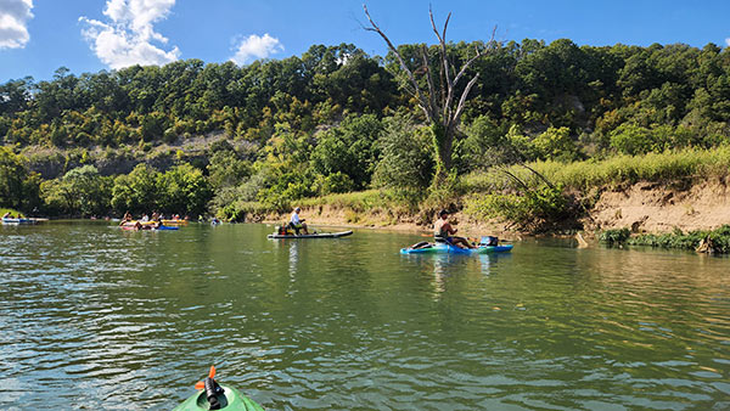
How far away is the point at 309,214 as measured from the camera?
47.8 m

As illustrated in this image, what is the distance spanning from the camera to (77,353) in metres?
5.66

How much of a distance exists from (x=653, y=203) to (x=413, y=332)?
787 inches

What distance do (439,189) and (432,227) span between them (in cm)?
290

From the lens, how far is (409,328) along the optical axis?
6.70 meters

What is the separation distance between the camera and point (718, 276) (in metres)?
11.0

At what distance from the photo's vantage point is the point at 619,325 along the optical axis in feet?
22.4

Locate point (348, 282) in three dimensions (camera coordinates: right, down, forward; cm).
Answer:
(-38, 177, 1060)

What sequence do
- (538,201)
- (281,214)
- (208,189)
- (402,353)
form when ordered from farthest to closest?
(208,189) → (281,214) → (538,201) → (402,353)

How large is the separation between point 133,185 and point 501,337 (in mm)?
77167

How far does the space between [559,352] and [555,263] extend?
8815 mm

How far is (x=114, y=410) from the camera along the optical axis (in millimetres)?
4121

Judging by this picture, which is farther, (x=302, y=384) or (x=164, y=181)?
(x=164, y=181)

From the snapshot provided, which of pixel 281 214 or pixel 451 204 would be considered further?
pixel 281 214

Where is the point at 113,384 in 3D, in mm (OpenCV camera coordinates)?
(-2539, 1814, 4680)

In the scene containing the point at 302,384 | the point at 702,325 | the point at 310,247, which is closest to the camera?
the point at 302,384

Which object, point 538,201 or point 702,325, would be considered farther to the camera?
point 538,201

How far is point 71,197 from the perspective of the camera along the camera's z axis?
244ft

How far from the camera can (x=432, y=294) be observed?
916cm

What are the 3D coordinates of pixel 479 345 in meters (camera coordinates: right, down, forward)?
(1.46, 1.78, 5.88)

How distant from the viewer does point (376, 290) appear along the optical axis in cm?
970

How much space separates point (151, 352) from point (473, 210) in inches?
887

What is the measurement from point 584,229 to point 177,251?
1940 cm
